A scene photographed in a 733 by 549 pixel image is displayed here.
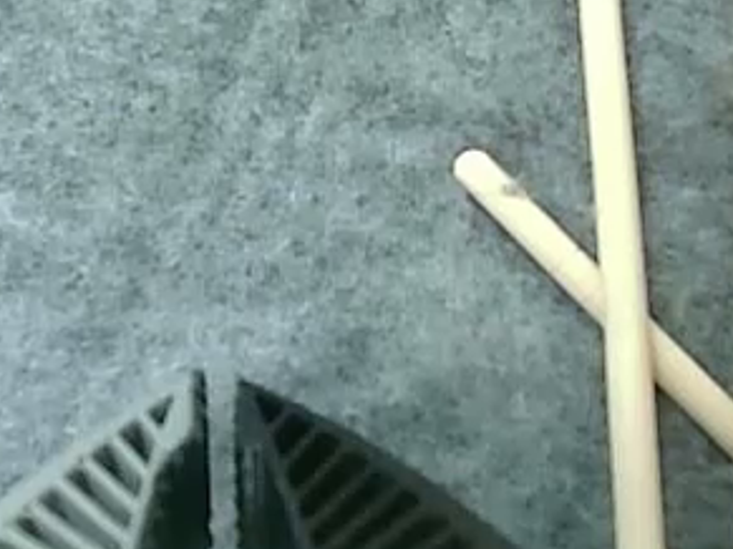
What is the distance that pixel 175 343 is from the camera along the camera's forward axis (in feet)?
0.490

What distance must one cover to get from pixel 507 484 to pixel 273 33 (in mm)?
69

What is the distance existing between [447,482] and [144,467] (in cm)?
5.0

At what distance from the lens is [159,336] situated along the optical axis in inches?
5.88

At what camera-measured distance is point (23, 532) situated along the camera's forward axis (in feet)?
0.332

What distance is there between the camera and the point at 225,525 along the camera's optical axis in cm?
14.1

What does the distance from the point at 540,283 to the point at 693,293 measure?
0.021 meters

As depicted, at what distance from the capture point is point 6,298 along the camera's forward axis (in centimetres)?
14.9

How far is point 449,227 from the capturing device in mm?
155

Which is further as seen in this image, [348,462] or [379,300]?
[379,300]

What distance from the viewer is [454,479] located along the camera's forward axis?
14.8 cm

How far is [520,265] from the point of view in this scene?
0.507 feet

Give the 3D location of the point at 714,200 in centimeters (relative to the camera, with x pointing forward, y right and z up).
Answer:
(15.9, 4.7, 1.0)

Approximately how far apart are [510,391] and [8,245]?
2.73 inches

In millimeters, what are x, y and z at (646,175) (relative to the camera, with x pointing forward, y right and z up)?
(159, 38, 14)

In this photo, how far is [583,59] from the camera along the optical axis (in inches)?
6.33

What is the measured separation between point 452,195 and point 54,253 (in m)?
0.055

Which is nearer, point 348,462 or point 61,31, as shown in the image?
point 348,462

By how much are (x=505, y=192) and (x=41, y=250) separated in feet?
0.207

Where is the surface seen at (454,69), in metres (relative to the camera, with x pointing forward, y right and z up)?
(0.160, 0.012, 0.029)
